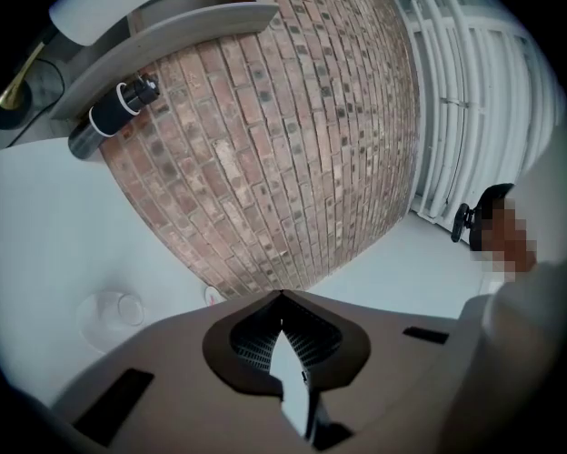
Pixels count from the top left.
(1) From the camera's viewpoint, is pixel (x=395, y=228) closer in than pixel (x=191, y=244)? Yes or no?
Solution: no
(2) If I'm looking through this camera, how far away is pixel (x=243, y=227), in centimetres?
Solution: around 50.1 centimeters
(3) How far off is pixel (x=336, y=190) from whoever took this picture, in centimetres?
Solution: around 60.4 centimeters
